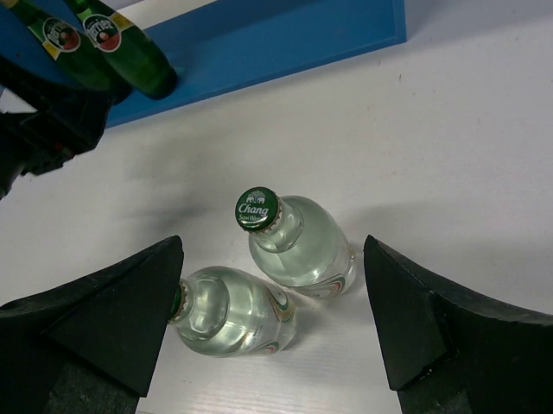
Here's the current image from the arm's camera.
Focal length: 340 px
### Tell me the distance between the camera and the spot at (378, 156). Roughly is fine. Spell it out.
fourteen inches

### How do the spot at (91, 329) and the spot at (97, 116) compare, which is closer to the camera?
the spot at (91, 329)

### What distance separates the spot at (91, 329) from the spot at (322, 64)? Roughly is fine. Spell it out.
seventeen inches

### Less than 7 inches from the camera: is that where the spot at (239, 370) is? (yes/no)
no

